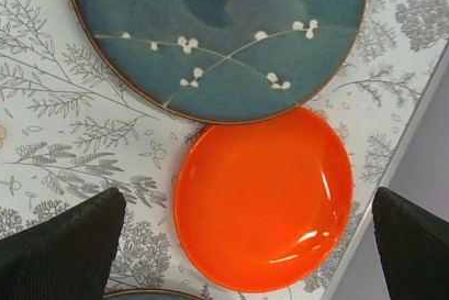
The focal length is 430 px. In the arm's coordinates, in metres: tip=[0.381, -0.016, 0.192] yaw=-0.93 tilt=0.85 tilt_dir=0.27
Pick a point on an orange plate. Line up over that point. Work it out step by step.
Orange plate: pixel (264, 196)
Going straight down, the gripper lands at: (156, 144)
Gap right in the picture ≈ 0.084 m
Gap up in the picture ≈ -0.045 m
Picture right, in the arm's axes = (cos(yaw), sin(yaw)) = (cos(-0.93), sin(-0.93)) = (0.598, -0.802)
Picture up, in the arm's axes = (-sin(yaw), cos(yaw)) = (0.802, 0.598)
Move = gap right * picture right + gap up * picture up = 0.084 * (0.598, -0.802) + (-0.045) * (0.802, 0.598) = (0.014, -0.094) m
Goal = tip + move = (0.381, -0.016) + (0.014, -0.094) = (0.395, -0.110) m
Length of the move = sqrt(0.014^2 + (-0.094)^2) = 0.095 m
Lined up before moving (within 0.02 m)? 0.095 >= 0.02, so no
